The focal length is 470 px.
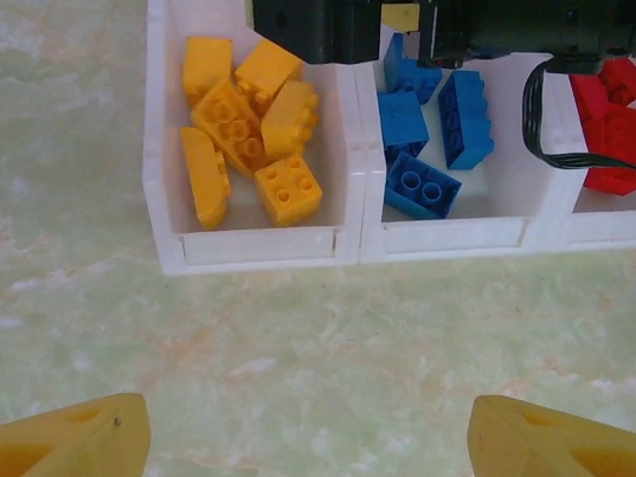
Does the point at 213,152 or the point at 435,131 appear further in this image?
the point at 435,131

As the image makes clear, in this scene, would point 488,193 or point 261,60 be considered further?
point 488,193

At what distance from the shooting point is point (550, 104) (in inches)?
11.14

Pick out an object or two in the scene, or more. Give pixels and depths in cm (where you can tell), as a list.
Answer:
- black cable (532, 115)
- white translucent plastic tray (262, 247): 27.9 cm

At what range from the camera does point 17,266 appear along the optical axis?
0.979ft

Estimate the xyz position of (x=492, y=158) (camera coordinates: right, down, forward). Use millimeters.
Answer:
(127, -59, 343)

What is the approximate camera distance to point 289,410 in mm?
291

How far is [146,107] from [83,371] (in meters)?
0.167

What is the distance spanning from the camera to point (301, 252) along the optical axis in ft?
0.931

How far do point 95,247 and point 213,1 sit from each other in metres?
0.179

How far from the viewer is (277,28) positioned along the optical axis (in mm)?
178

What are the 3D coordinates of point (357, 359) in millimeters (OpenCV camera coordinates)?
(26, 79, 305)

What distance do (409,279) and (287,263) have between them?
0.300 ft

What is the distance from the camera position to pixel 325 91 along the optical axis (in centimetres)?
31.6

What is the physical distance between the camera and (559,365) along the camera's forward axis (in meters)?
0.318

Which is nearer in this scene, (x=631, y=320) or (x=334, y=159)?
(x=334, y=159)

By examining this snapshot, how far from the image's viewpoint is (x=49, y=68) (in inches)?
13.46

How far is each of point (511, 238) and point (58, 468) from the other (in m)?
0.287
